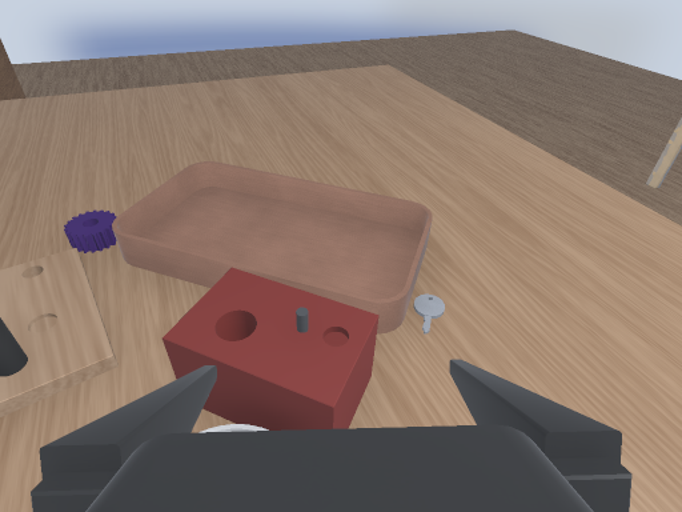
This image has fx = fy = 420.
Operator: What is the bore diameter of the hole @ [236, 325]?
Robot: 1.0 inches.
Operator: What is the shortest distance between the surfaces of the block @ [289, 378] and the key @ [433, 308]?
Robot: 2.4 inches.
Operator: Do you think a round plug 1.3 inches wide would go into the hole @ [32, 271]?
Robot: Nope.
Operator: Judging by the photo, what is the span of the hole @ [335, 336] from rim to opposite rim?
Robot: 0.6 inches.
